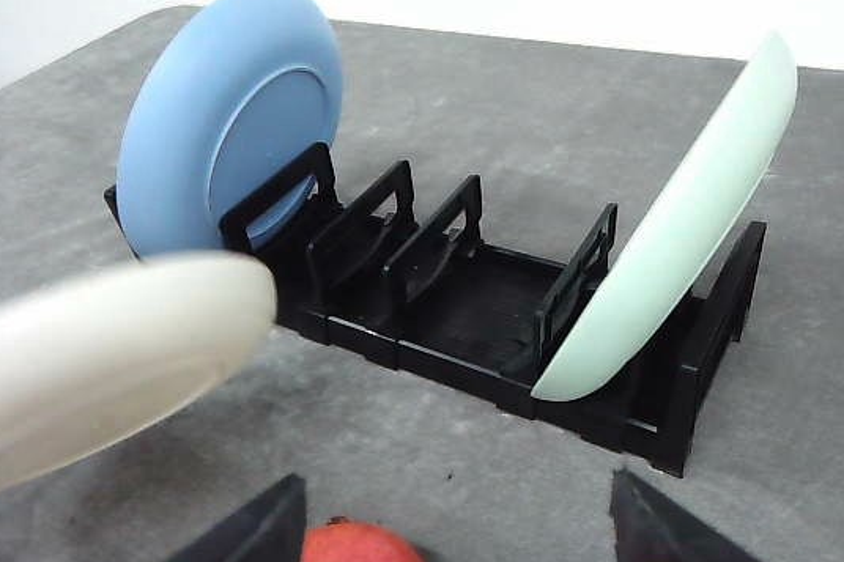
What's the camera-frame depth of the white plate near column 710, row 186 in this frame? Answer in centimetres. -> 25.3 centimeters.
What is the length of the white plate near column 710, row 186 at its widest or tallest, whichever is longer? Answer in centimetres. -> 16.2 centimeters.
